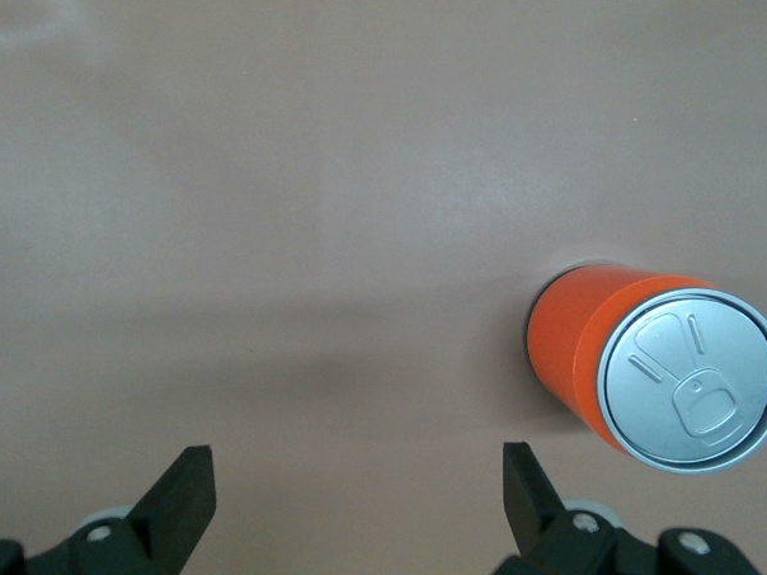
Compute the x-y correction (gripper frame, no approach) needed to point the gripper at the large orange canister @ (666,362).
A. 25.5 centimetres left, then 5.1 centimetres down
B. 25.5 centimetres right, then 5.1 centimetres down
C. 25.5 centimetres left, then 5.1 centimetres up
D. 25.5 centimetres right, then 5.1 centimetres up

B. 25.5 centimetres right, then 5.1 centimetres down

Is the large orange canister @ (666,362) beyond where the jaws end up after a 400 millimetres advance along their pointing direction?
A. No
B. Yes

A. No

